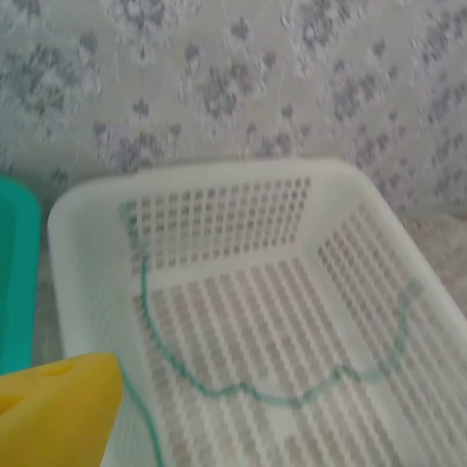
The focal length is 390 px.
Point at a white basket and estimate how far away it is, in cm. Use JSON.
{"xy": [284, 263], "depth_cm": 40.2}
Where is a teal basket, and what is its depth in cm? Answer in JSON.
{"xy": [4, 209], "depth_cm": 24.4}
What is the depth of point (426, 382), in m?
0.318
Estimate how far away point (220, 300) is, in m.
0.355
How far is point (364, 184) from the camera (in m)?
0.361
